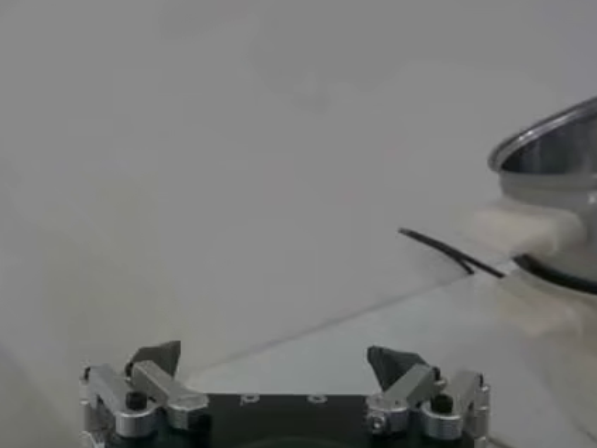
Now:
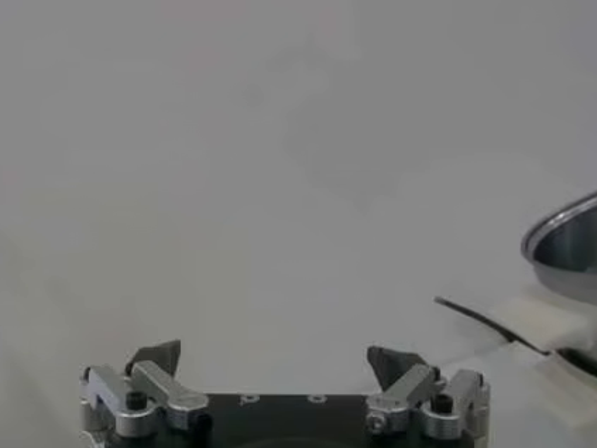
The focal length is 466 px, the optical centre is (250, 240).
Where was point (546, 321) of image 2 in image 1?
[510, 228]
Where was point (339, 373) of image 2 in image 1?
[302, 307]
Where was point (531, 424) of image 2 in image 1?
[488, 348]
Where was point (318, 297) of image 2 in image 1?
[282, 229]
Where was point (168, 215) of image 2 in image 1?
[125, 142]
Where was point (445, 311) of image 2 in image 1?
[408, 243]
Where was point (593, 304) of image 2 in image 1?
[559, 208]
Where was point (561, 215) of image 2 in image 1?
[530, 132]
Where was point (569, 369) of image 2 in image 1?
[530, 280]
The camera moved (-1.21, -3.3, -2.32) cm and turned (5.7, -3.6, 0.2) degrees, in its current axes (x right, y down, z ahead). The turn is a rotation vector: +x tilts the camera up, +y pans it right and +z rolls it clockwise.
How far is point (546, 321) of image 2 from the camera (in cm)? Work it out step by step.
In image 1: (510, 228)
Lens distortion: small
Without the rotation = (510, 228) rotated by (-5.7, 3.6, -0.2) degrees = (551, 274)
Disparity in y = 274 − 321 = -47 px
Pixels from centre = 274 − 240 = 34 px
Depth = (focal length × move down − pixels from centre × move ahead) ÷ disparity = (466 × (-3.3) − 34 × (-2.32)) ÷ (-47) = (-1537.8 − (-78.88)) ÷ (-47) = -1458.92 ÷ (-47) = 31.0 cm
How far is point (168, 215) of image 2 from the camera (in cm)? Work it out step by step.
In image 1: (125, 142)
Lens distortion: small
Without the rotation = (125, 142) rotated by (-5.7, 3.6, -0.2) degrees = (157, 191)
Disparity in y = 191 − 215 = -24 px
Pixels from centre = 191 − 240 = -49 px
Depth = (focal length × move down − pixels from centre × move ahead) ÷ disparity = (466 × (-3.3) − (-49) × (-2.32)) ÷ (-24) = (-1537.8 − 113.68) ÷ (-24) = -1651.48 ÷ (-24) = 68.8 cm
